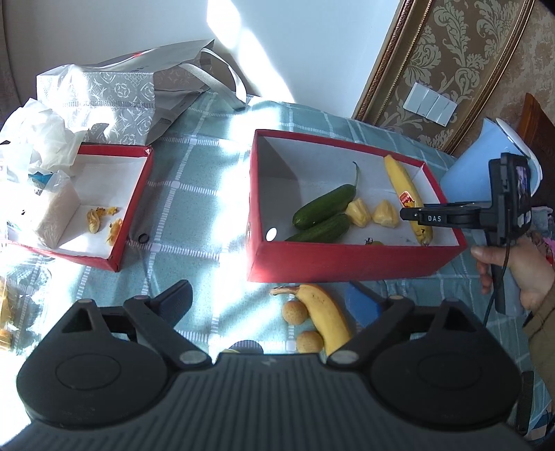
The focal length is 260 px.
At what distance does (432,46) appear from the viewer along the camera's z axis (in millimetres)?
447

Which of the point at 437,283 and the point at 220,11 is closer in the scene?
the point at 437,283

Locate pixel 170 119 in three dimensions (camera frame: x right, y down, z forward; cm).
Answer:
(-18.1, -18.4, 42.6)

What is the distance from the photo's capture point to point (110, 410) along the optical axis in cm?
3.6

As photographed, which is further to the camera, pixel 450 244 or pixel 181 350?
pixel 450 244

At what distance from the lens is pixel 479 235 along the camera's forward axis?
45.9 centimetres

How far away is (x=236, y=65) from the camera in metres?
0.634

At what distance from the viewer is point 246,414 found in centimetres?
4.1

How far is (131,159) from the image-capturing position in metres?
0.364

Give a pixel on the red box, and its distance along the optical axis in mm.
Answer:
(347,267), 291 mm

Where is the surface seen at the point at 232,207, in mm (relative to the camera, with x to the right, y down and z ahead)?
(-51, -17, 369)

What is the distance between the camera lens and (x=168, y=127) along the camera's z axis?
42.0 centimetres

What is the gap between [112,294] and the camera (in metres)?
0.260

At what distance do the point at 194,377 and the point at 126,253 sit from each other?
0.957ft

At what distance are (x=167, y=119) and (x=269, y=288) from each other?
34.9 cm

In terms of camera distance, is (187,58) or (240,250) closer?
(240,250)

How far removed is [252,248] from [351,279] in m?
0.151

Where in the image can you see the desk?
(194,208)

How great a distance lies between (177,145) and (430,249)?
42.3 centimetres
